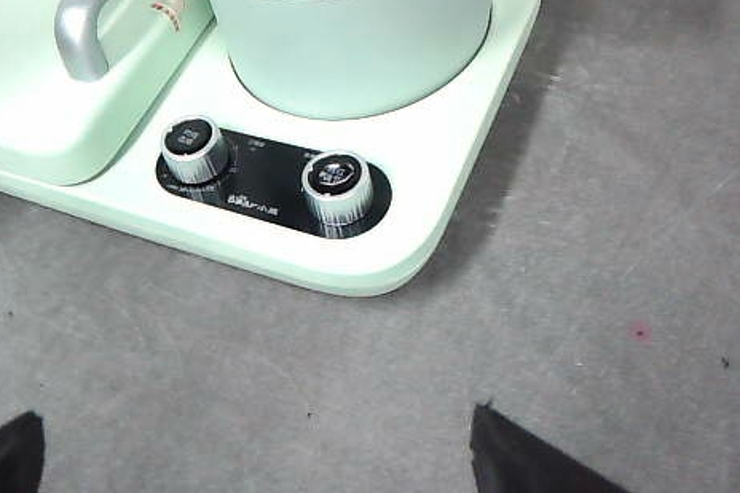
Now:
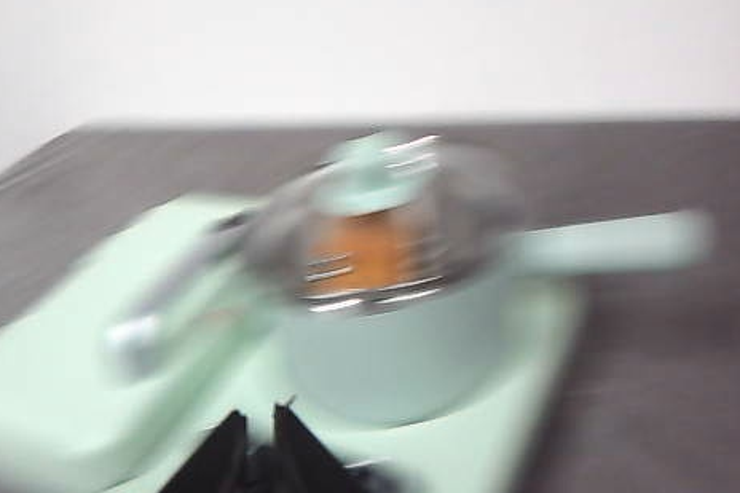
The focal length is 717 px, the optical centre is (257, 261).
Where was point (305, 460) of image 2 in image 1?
on the gripper
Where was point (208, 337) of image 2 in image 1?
[159, 30]
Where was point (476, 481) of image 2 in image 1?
[437, 168]
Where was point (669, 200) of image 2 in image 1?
out of view
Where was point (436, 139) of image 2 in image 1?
out of view
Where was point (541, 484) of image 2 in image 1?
[495, 170]
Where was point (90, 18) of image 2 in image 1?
out of view
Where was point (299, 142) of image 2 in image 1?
out of view
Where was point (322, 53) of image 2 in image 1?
out of view
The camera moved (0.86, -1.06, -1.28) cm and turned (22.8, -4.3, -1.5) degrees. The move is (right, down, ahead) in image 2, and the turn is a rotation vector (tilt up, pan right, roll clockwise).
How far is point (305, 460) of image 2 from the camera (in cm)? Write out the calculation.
Match in image 1: it moves with the camera, so can't triangulate
Depth: about 10.1 cm
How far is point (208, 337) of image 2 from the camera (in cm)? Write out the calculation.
Match in image 1: (159, 30)
Lens distortion: small
With the camera's turn undone = (159, 30) rotated by (-22.8, 4.3, 1.5) degrees = (219, 322)
Shift in y = 322 - 337 = -15 px
Pixels from centre = 322 - 261 = 61 px
Depth = (focal length * move down - pixels from centre * move ahead) / shift = (717 * (-1.06) - 61 * (-1.28)) / (-15) = (-760.02 - (-78.08)) / (-15) = -681.94 / (-15) = 45.5 cm
